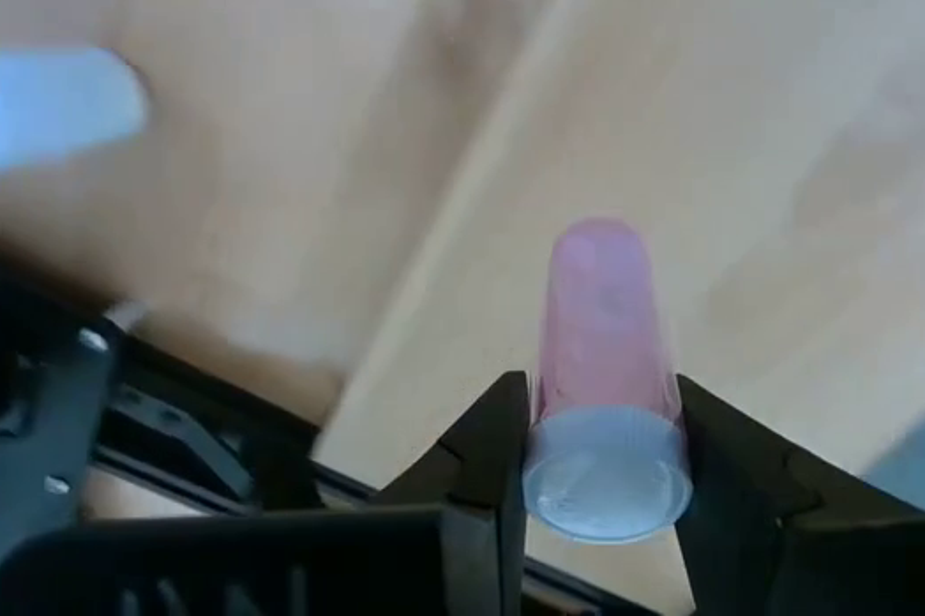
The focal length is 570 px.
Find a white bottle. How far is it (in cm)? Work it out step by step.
Pixel: (57, 96)
Edges: (60, 48), (60, 157)
Span in pixels = 157 - 48 = 109 px
Physical span ≈ 3.8 cm
Depth = focal length × physical span / span in pixels = 570 × 3.8 / 109 = 19.9 cm
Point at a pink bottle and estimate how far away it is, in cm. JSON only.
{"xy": [606, 482], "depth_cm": 8.2}
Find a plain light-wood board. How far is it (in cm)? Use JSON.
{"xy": [834, 133], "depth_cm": 16.9}
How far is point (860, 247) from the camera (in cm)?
18.5
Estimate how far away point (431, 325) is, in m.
0.211
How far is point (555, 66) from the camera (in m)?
0.166
